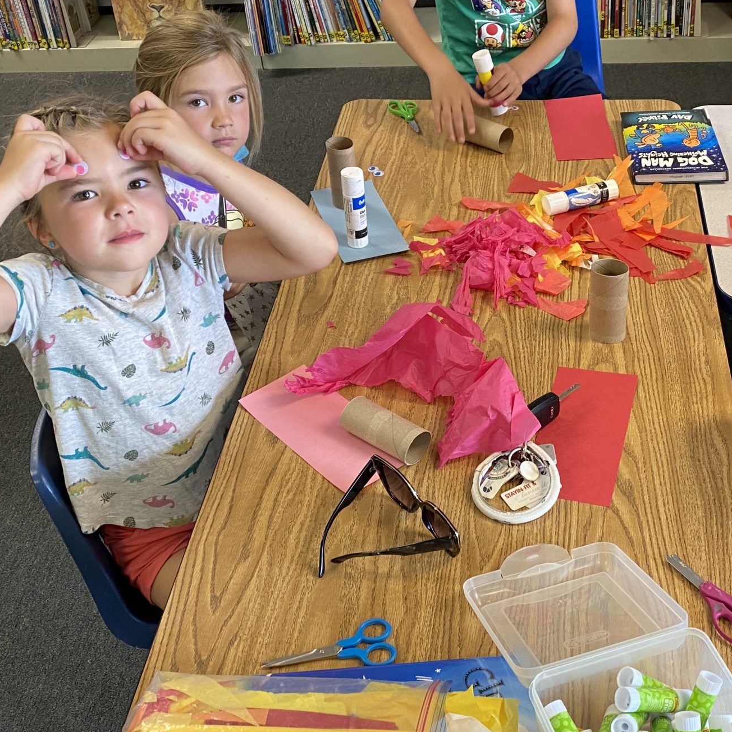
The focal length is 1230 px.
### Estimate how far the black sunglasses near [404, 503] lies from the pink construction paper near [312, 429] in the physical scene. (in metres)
It's about 0.165 metres.

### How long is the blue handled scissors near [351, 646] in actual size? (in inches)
About 4.4 inches, I think.

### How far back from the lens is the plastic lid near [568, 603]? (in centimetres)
105.0 centimetres.

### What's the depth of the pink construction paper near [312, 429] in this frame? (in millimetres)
Maybe 1247 millimetres.

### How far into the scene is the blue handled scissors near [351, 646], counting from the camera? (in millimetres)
I'd estimate 1032 millimetres.

